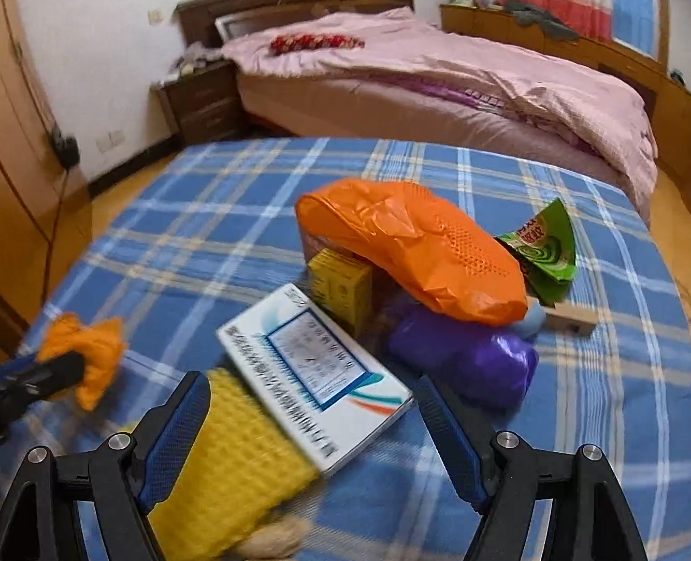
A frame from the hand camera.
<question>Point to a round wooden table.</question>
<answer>I can't see the round wooden table here.</answer>
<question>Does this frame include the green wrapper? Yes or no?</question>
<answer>Yes.</answer>
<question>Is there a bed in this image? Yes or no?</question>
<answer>Yes.</answer>
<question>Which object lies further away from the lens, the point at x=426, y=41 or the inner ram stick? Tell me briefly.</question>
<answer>No inner ram stick in view, so I can't say.</answer>
